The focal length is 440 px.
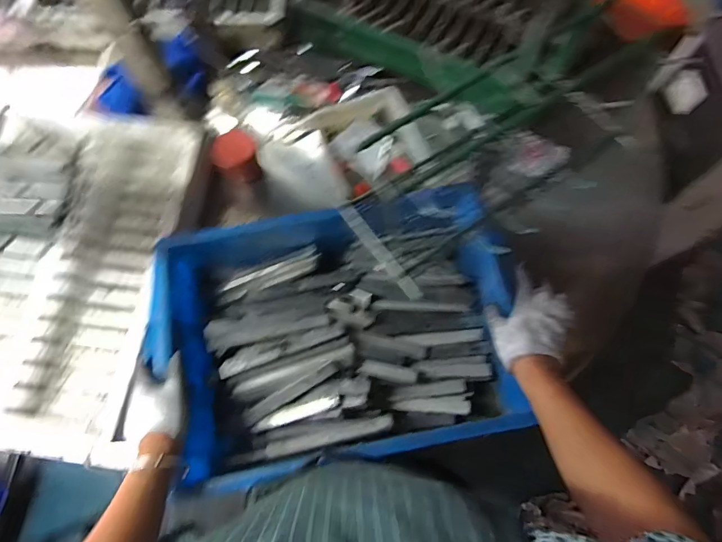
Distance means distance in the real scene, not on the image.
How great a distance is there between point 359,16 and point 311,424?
78.9 cm

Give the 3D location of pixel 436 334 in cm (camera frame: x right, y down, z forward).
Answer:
(11.5, 9.7, 68.0)

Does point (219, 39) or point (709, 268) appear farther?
point (709, 268)

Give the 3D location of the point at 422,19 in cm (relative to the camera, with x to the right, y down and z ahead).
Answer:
(12.6, -51.4, 90.6)

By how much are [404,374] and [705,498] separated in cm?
113.0

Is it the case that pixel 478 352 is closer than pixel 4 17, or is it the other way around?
pixel 478 352

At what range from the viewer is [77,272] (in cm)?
73.1

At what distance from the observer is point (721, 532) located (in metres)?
1.156

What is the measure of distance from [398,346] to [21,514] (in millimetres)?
1231

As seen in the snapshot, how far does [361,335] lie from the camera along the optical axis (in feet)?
2.178

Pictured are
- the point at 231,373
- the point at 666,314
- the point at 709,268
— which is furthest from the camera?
the point at 666,314

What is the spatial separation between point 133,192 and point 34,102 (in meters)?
0.516

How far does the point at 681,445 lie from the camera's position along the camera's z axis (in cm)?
119.9

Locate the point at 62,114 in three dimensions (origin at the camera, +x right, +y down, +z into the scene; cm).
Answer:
(-71.5, -37.4, 106.0)

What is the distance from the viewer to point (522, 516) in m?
1.161

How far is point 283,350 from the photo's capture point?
0.659 m

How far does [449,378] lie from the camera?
0.673 metres

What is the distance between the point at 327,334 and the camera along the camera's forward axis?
66.6cm

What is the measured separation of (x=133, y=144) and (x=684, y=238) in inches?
48.18

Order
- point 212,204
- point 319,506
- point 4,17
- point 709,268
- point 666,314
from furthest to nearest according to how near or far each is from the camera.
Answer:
point 666,314 > point 709,268 > point 4,17 > point 212,204 > point 319,506

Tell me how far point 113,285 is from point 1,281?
19.2 cm

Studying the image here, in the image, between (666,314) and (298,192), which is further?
(666,314)

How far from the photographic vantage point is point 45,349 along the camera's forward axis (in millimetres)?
687
